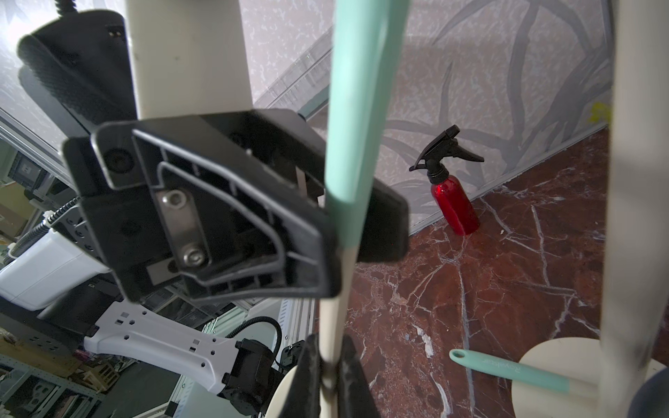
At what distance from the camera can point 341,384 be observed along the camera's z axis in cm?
6.9

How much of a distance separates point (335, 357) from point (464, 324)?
349mm

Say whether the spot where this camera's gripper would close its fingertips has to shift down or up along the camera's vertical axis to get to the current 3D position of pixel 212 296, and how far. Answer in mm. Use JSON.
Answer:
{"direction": "up", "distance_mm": 22}

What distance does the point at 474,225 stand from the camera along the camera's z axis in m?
0.427

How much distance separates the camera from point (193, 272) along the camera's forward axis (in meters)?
0.085

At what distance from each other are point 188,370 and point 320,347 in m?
0.389

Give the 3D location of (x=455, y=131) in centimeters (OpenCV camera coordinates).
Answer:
(19.0, -10.8, 34.5)

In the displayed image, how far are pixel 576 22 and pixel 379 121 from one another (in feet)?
1.961

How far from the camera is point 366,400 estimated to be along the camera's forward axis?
62 millimetres

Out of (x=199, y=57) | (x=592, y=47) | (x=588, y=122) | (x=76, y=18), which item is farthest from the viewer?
(x=588, y=122)

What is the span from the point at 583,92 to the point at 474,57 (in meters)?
0.222

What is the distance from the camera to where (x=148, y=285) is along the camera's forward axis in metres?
0.097

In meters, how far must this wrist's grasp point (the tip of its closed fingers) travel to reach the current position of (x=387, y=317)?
0.378

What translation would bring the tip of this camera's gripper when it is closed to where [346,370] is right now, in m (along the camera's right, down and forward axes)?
(0.006, -0.005, -0.023)

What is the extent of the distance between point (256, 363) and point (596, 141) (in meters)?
0.665

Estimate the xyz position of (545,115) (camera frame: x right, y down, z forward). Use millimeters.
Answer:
(436, -176, 467)

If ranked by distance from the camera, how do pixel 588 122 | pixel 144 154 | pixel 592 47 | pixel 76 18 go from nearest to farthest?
pixel 144 154, pixel 76 18, pixel 592 47, pixel 588 122

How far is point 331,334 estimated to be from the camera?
0.236 ft

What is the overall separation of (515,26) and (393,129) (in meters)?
0.245

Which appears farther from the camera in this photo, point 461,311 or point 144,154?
point 461,311

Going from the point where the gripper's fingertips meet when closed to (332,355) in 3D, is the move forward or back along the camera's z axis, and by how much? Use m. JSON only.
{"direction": "back", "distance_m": 0.020}

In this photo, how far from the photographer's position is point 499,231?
39.8cm

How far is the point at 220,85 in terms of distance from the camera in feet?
0.342

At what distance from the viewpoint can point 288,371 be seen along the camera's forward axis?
459mm

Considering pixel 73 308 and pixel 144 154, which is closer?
pixel 144 154

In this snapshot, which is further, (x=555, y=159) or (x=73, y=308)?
(x=555, y=159)

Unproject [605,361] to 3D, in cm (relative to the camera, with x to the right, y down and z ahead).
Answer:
(27.4, 13.8, 23.0)
